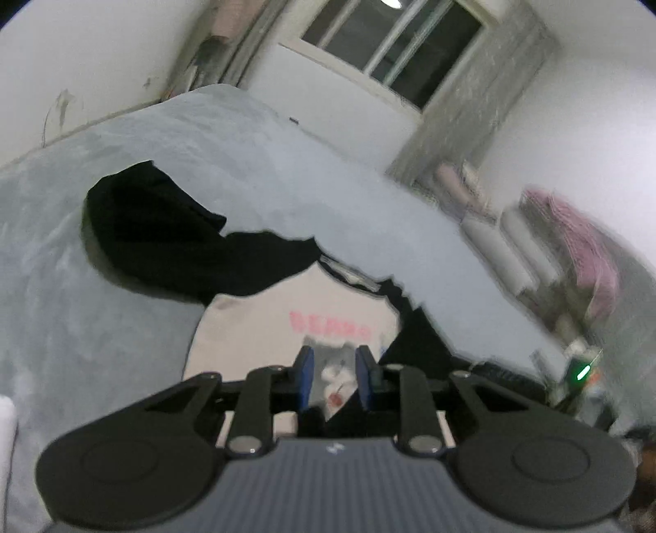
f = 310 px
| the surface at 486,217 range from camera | 2.11 meters |
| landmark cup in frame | no |
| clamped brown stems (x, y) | not in the image |
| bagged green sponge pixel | can't see any bagged green sponge |
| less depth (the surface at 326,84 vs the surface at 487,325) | the surface at 487,325 |
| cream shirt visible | yes |
